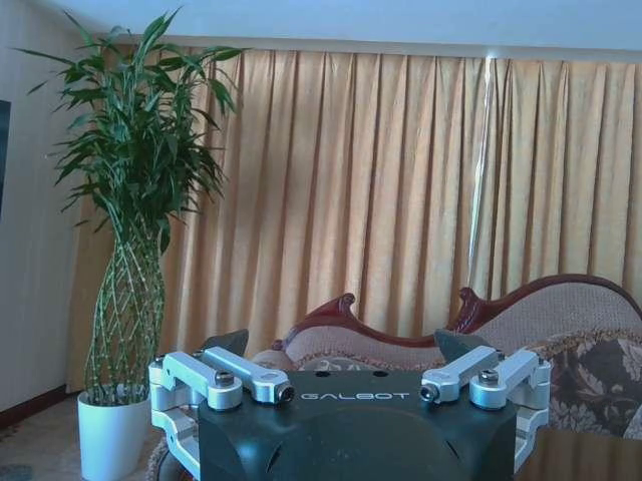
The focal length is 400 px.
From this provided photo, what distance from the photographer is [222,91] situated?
6.825ft

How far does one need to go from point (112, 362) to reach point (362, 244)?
1487mm

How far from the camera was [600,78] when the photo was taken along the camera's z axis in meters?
2.366

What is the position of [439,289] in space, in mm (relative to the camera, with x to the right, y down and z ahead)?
(703, 261, 2370)

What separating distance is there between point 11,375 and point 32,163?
118.6cm

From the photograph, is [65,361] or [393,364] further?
[65,361]

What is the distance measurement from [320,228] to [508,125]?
1312mm

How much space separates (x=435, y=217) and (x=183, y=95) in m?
1.558

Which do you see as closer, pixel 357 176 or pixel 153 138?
pixel 153 138

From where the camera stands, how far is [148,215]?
1837mm

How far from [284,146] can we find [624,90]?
2083mm

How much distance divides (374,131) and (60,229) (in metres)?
2.050

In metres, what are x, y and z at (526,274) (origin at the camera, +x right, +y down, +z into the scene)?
(1.239, 0.173, 2.394)

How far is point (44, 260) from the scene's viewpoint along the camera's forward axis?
2.328 m

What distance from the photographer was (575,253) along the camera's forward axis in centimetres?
235.4

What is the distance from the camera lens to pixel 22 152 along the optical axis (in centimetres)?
212.3

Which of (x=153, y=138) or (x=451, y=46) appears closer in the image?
(x=153, y=138)

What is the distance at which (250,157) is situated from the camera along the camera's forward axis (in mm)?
2522

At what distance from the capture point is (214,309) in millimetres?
2495

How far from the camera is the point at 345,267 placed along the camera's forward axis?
2471 mm

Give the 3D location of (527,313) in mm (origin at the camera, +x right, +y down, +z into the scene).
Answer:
(934, 309, 1795)
